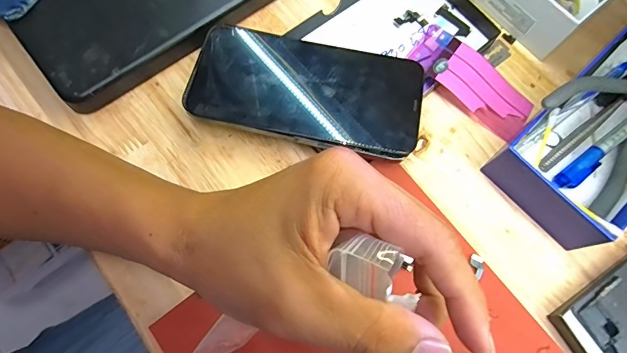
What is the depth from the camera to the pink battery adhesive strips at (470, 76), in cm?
30.5
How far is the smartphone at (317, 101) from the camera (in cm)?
27.6
